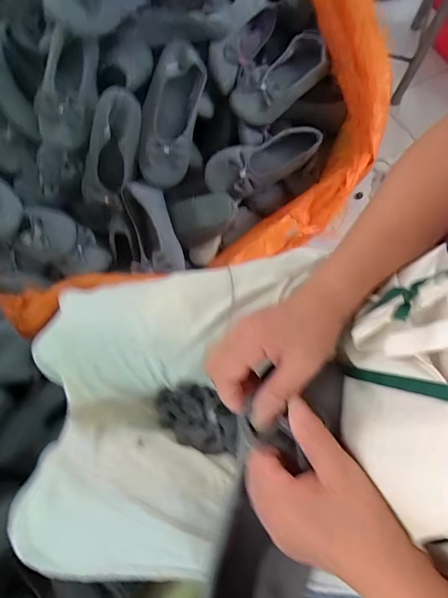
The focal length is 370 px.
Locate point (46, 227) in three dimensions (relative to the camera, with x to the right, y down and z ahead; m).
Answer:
(-0.335, -0.135, 0.700)

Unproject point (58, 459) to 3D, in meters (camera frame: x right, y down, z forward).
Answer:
(-0.171, 0.165, 0.382)

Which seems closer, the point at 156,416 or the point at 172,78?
the point at 156,416

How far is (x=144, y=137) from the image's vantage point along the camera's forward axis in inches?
25.53

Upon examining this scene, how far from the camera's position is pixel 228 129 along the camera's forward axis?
0.778 m

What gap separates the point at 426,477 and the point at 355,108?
72.7cm

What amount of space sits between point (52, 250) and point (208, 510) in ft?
1.858

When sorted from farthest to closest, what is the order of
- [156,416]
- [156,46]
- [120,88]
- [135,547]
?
[156,46] → [120,88] → [156,416] → [135,547]

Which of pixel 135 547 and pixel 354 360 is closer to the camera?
pixel 354 360

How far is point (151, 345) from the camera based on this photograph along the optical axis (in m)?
0.394

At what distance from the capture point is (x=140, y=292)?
1.331 feet

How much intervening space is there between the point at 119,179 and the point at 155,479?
0.516 m

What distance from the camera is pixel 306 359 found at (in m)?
0.285

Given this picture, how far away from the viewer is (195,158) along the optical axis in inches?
29.02

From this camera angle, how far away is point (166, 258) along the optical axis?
2.159 feet

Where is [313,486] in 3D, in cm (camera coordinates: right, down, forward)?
(6.0, 12.5, 24.7)

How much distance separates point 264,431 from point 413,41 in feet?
4.670

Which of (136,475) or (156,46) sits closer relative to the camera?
(136,475)

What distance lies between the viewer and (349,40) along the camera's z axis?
0.733 metres

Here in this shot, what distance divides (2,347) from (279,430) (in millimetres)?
499

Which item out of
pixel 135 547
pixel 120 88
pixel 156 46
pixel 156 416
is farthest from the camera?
pixel 156 46

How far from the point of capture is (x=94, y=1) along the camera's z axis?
0.575 m

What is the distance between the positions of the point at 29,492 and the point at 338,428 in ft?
1.029
